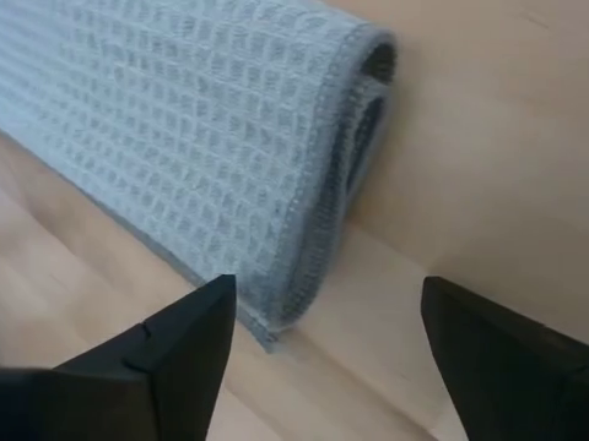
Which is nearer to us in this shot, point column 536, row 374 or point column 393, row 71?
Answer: Point column 536, row 374
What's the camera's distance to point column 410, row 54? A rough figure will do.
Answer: 97 mm
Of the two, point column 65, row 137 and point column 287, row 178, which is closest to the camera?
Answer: Point column 287, row 178
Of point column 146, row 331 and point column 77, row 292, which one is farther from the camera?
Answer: Point column 77, row 292
